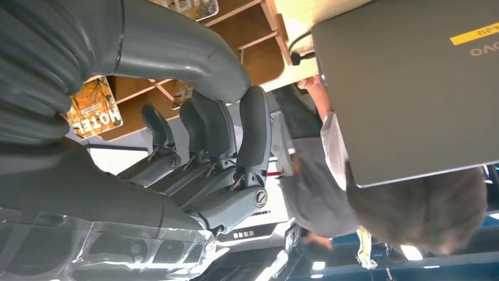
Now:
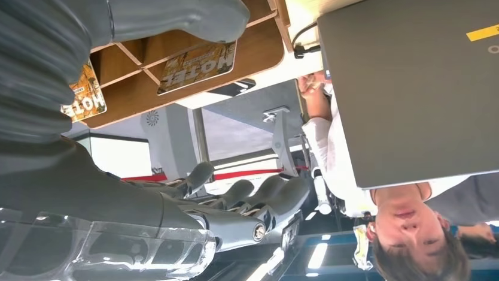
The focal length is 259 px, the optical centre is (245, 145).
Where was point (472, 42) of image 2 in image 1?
[456, 46]
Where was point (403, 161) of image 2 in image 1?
[398, 159]
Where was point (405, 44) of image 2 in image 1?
[395, 50]
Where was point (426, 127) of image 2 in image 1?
[418, 126]
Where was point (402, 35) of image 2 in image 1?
[392, 41]
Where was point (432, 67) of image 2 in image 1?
[421, 70]
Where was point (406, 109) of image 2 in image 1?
[399, 111]
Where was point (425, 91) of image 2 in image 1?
[415, 93]
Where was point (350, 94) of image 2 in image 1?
[346, 99]
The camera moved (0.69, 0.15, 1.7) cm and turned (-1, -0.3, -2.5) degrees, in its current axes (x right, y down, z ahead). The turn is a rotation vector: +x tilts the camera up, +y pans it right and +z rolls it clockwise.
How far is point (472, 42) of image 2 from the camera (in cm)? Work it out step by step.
In image 1: (456, 46)
Lens distortion: small
With the camera's turn undone = (456, 46) rotated by (1, 0.3, 2.5) degrees = (464, 50)
Disparity in x = 464 - 472 = -8 px, too small to triangulate
Estimated depth ≈ 25.7 cm
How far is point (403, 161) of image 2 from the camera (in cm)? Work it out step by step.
In image 1: (398, 159)
Lens distortion: small
With the camera's turn undone = (398, 159) rotated by (1, 0.3, 2.5) degrees = (399, 161)
Disparity in x = 399 - 403 = -4 px, too small to triangulate
Estimated depth ≈ 24.0 cm
